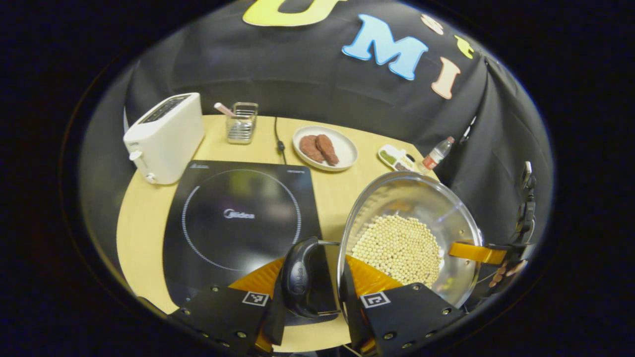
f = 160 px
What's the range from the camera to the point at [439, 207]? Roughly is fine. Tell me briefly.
About 22 centimetres.

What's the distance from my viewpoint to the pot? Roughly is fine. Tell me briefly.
It's 21 centimetres away.

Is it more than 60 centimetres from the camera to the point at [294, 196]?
no

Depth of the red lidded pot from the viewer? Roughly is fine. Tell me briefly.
I can't spot any red lidded pot.

